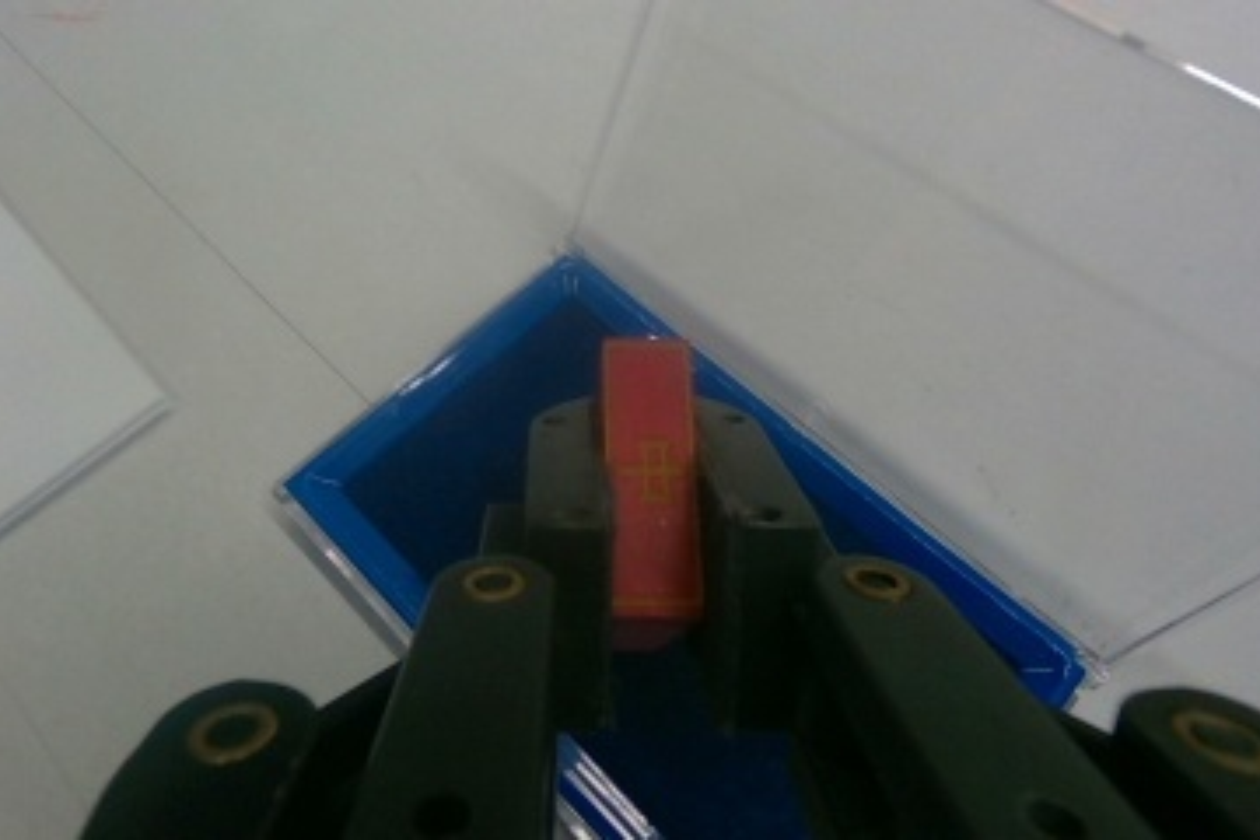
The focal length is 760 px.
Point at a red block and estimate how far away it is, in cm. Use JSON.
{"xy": [645, 362], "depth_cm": 9.9}
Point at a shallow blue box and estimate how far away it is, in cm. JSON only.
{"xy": [386, 498], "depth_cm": 15.2}
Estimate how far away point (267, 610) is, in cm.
15.7
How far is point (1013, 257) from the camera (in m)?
0.197
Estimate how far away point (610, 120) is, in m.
0.219
